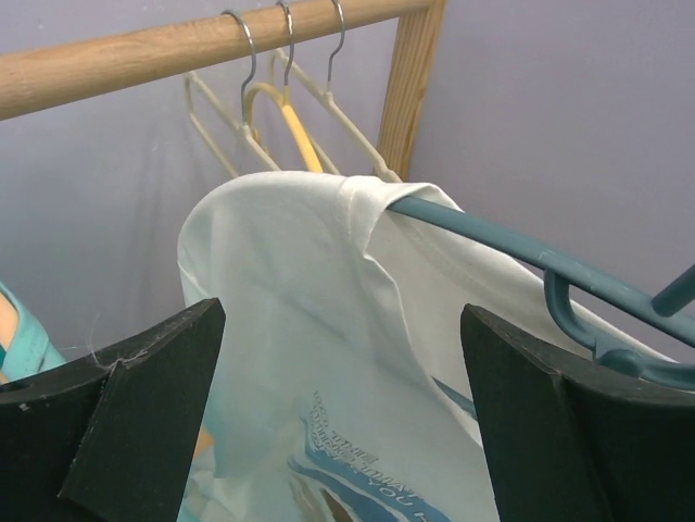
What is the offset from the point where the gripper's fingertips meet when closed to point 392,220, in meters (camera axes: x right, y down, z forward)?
(0.018, -0.032, 0.005)

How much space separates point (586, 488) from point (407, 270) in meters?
0.103

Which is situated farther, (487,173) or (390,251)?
(487,173)

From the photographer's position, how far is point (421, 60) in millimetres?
475

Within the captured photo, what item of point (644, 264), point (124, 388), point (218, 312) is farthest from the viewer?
point (644, 264)

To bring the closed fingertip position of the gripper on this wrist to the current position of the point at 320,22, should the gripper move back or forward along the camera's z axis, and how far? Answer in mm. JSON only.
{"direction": "forward", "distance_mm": 180}

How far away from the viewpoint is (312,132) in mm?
673

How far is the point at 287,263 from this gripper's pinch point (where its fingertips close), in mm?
52

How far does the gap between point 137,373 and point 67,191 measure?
0.514 metres

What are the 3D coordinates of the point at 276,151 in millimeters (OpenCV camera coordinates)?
(-110, -171, 653)

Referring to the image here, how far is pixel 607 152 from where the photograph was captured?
532 mm

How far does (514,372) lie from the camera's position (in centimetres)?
10.2

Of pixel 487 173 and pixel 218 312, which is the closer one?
pixel 218 312

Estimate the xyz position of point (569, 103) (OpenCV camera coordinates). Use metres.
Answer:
(0.287, -0.206, 0.546)

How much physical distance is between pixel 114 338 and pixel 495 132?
26.51 inches

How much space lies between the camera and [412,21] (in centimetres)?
45.3

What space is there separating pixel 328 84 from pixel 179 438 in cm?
60.1

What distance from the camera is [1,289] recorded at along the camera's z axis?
215 millimetres

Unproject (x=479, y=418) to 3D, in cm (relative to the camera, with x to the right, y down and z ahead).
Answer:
(4.0, 4.7, 12.8)

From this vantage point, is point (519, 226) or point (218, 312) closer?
point (218, 312)

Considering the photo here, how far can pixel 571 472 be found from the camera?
77 mm

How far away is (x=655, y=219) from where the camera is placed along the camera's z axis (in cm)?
51.6

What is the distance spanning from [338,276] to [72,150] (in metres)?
0.452

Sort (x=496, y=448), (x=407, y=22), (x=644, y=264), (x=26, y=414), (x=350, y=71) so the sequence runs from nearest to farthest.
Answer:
(x=26, y=414) → (x=496, y=448) → (x=407, y=22) → (x=644, y=264) → (x=350, y=71)

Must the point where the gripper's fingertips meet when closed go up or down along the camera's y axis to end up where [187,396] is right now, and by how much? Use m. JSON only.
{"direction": "down", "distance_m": 0.020}

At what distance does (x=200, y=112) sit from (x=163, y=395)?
1.703ft

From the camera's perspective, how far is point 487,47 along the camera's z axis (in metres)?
0.608
